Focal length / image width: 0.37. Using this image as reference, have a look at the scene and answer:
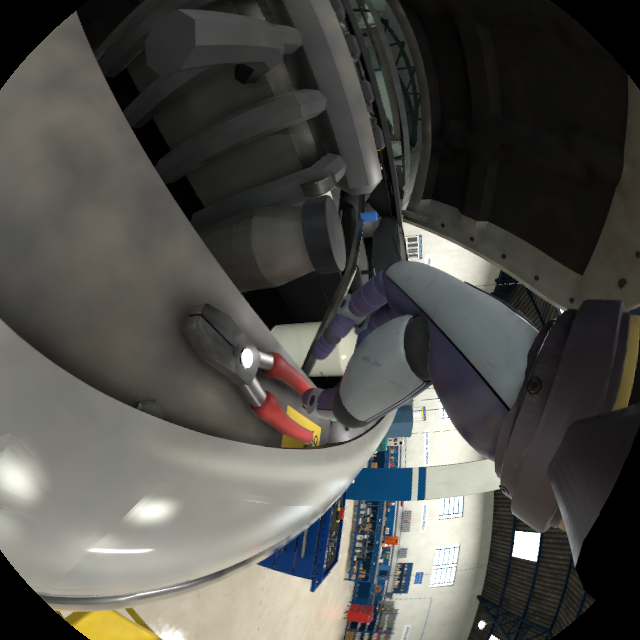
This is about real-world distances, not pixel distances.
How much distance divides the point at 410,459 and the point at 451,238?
381.21 inches

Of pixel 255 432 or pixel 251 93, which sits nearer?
pixel 255 432

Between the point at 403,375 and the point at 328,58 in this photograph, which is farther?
the point at 328,58

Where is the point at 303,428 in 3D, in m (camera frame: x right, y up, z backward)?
(-0.014, -0.093, -0.189)

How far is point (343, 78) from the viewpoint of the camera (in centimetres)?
18.5

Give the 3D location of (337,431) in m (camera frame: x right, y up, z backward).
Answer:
(0.025, -0.160, -0.314)

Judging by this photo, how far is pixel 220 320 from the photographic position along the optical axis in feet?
0.35

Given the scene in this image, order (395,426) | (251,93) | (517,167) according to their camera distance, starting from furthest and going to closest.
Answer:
(395,426) → (517,167) → (251,93)

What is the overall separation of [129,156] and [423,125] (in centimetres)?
107.3

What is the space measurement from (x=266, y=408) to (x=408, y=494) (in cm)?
206.6

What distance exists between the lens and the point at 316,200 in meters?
0.18

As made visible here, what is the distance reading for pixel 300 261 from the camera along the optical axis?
0.632ft

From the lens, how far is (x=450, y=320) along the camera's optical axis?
65 millimetres

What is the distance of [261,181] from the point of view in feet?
0.87

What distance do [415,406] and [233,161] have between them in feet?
34.94

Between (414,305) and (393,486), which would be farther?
(393,486)

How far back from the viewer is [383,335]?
86 millimetres

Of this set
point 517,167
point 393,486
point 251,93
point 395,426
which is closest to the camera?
point 251,93

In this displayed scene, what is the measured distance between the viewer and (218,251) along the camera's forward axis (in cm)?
19.3

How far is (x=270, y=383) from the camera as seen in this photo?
17.1 centimetres

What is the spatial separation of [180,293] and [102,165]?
7.0 cm

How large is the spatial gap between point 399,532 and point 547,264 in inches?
405.62

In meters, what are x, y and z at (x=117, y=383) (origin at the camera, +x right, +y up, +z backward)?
(-0.073, -0.023, -0.062)
